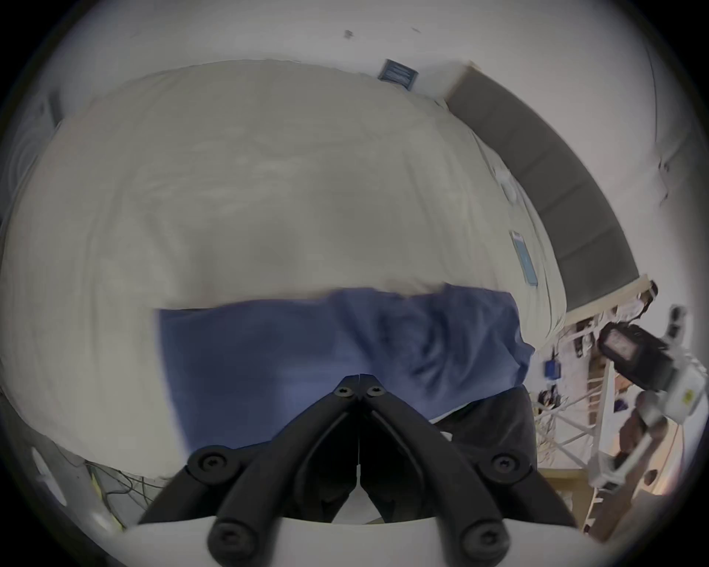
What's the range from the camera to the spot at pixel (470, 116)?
65.5cm

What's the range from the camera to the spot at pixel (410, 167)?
31.7cm

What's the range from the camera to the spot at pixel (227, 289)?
15.6cm

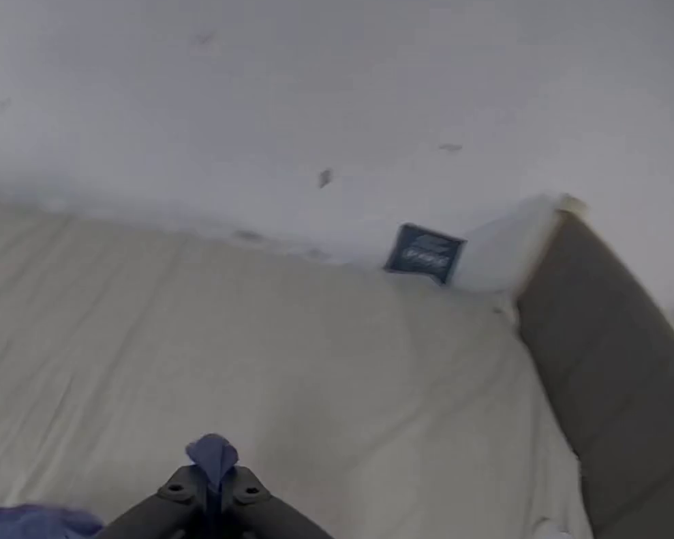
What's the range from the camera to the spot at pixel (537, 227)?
94.0cm

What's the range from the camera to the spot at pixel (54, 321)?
56.5cm

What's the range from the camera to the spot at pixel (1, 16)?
62.5cm

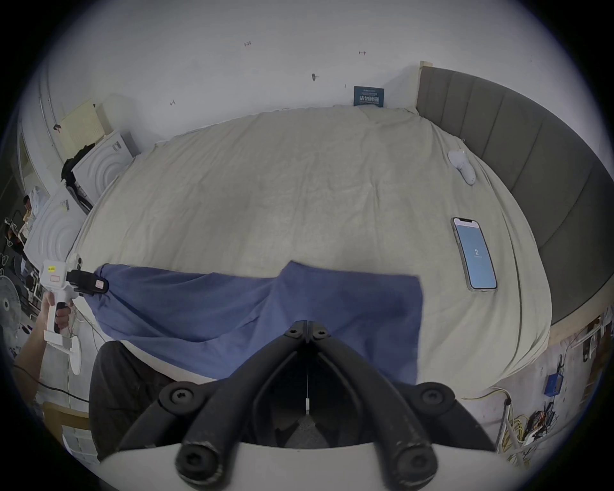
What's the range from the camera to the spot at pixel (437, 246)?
24.6cm

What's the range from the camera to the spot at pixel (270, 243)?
28.5cm

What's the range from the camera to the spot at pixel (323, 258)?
26.0cm

